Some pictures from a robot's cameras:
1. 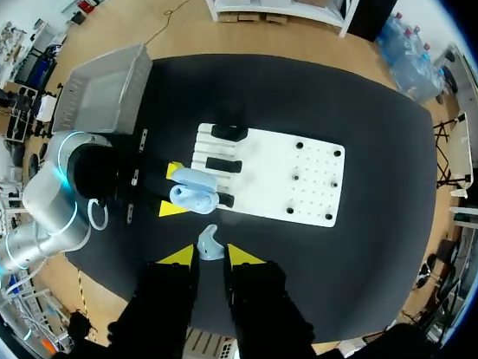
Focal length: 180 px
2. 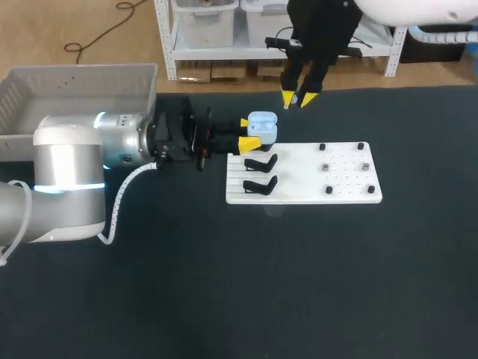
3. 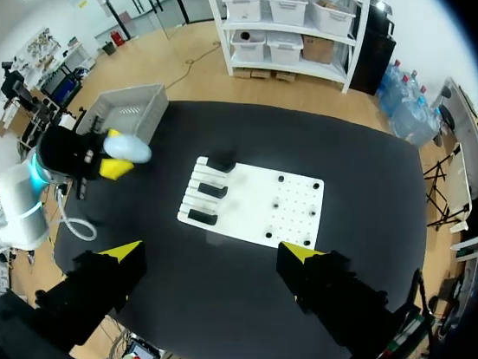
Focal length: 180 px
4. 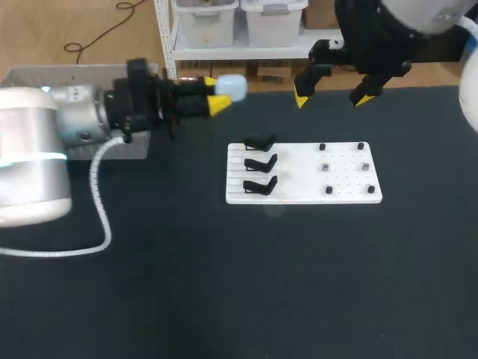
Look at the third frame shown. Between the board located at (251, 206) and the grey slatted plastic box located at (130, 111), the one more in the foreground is the board.
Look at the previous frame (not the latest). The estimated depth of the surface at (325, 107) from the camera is 1370 mm.
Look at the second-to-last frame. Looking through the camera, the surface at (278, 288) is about 312 mm away.
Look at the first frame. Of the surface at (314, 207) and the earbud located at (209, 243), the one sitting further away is the surface at (314, 207).
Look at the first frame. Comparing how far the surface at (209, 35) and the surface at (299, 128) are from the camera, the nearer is the surface at (299, 128).
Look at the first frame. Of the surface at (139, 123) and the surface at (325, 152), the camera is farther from the surface at (139, 123).
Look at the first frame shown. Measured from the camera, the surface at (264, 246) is 333 mm away.
